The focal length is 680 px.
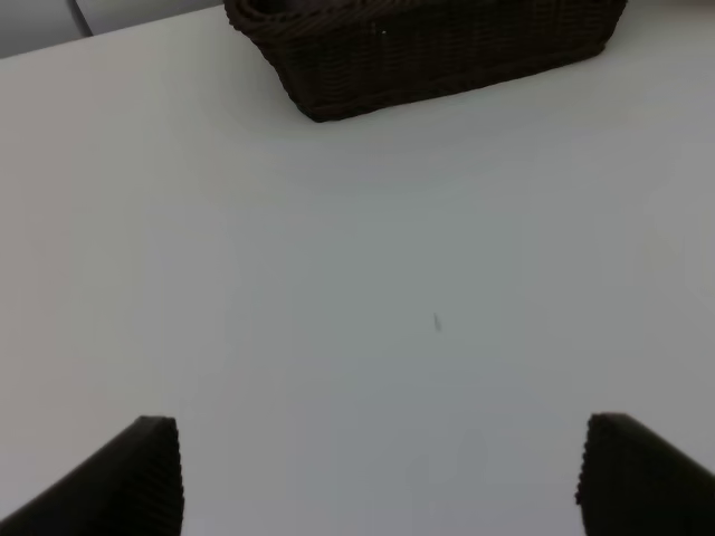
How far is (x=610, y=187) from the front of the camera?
0.44 m

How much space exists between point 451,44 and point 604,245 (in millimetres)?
170

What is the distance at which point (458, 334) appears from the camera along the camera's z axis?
0.39m

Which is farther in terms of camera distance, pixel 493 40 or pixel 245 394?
pixel 493 40

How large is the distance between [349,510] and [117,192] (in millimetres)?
285

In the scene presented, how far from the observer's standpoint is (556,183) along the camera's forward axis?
450 millimetres

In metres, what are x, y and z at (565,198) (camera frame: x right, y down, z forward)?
(0.135, -0.042, 0.442)

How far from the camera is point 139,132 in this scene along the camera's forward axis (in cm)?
52.7

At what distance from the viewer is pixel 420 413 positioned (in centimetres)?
36.6

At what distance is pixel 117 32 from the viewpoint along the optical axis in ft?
1.99

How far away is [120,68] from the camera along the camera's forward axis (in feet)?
1.90

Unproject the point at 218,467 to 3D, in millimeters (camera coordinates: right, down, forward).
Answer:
(-73, 107, 360)

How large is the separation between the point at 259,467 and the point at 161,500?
10.40 inches

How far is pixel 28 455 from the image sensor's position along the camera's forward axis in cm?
37.6

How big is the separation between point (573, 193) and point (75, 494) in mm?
405

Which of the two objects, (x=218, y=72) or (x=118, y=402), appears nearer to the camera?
(x=118, y=402)

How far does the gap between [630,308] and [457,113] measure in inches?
7.56

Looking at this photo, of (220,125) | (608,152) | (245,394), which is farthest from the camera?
(220,125)

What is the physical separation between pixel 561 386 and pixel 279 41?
0.27 meters

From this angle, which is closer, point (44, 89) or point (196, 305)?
point (196, 305)

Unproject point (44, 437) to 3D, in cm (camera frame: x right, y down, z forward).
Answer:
(-17.4, 9.7, 38.1)

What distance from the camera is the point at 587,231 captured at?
0.42m

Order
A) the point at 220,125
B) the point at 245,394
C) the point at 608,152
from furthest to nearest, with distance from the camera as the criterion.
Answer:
the point at 220,125 > the point at 608,152 > the point at 245,394
